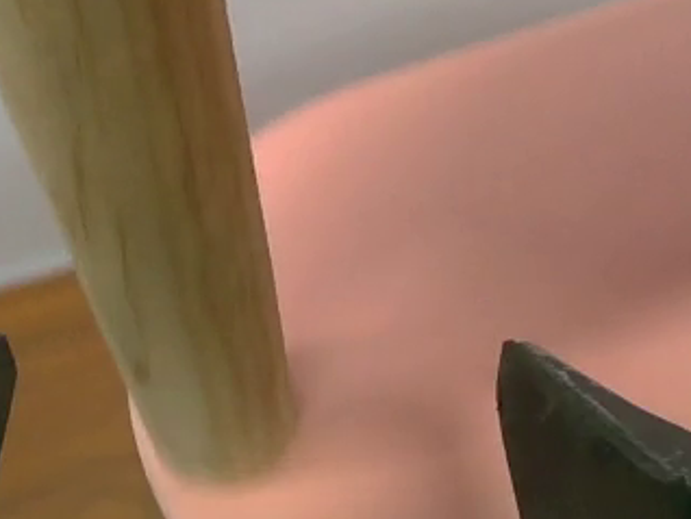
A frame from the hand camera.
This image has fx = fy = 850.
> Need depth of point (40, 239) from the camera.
Looking through the camera, point (40, 239) is about 46.3 cm away.
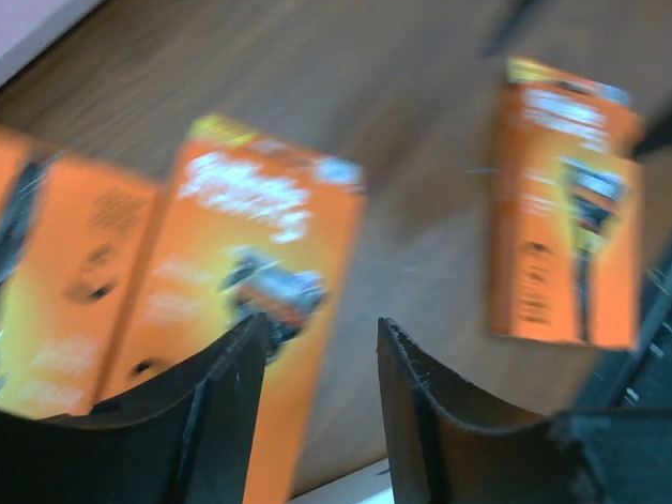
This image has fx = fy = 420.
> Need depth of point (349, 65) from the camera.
Looking through the camera, point (349, 65) is about 27.6 cm away.
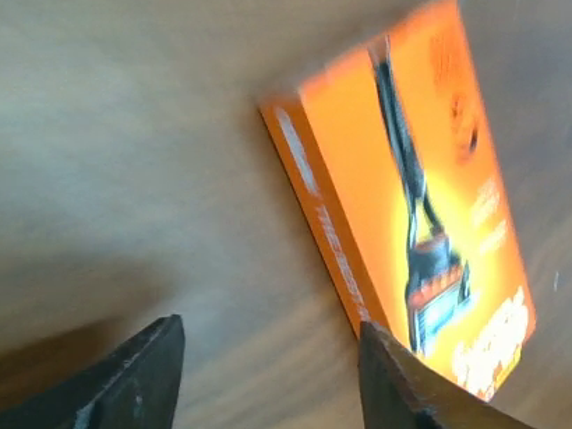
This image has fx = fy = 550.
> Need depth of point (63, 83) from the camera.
Looking through the camera, point (63, 83) is about 15.5 cm away.
